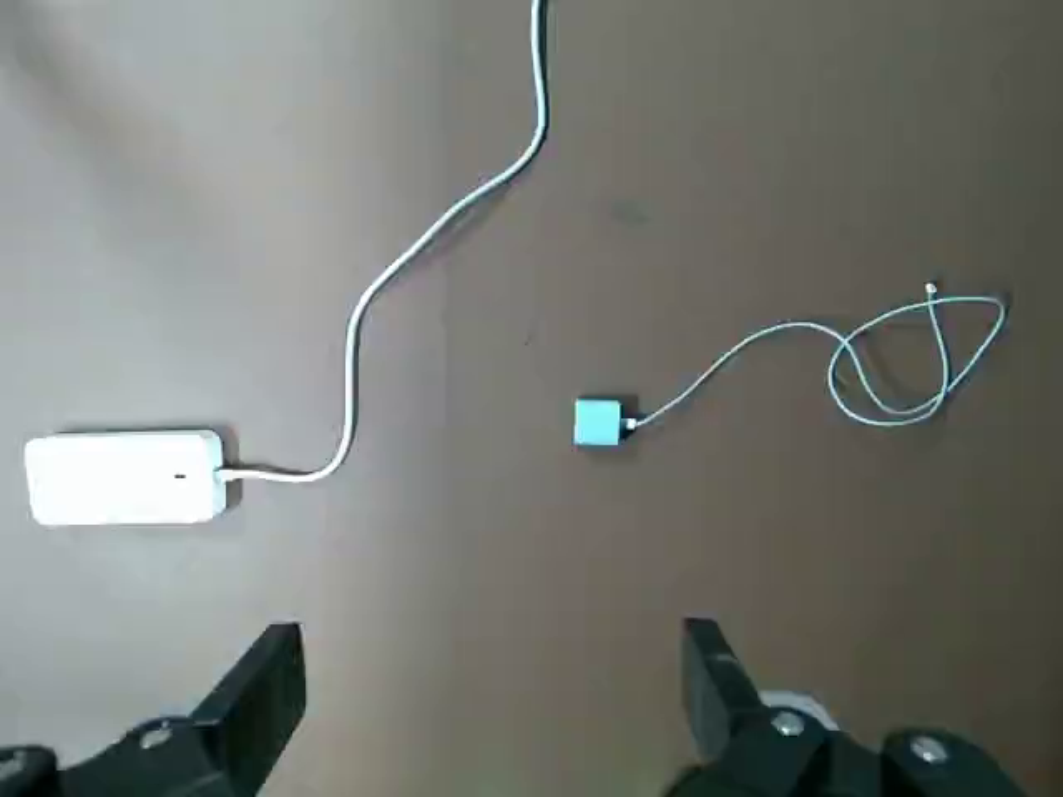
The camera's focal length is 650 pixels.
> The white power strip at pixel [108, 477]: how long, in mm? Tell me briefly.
close to 188 mm
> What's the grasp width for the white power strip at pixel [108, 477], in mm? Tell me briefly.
Maybe 89 mm.
